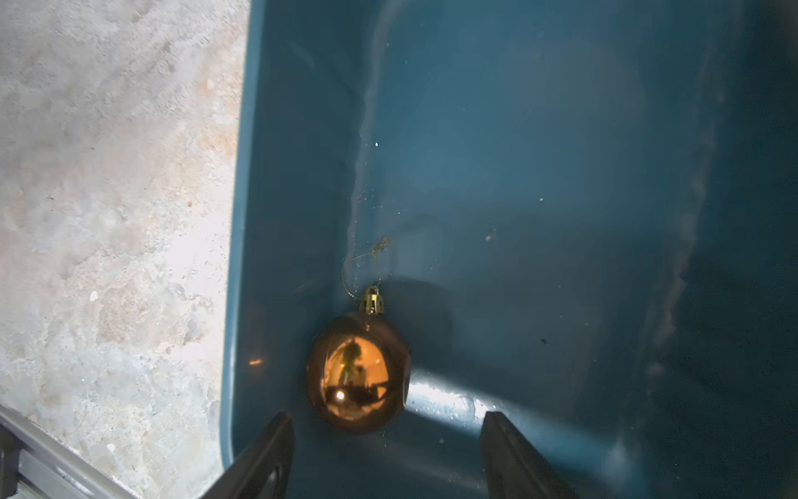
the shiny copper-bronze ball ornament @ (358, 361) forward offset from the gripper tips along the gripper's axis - 2.7 centimeters
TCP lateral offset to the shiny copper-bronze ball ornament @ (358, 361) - 1.3 centimeters to the left
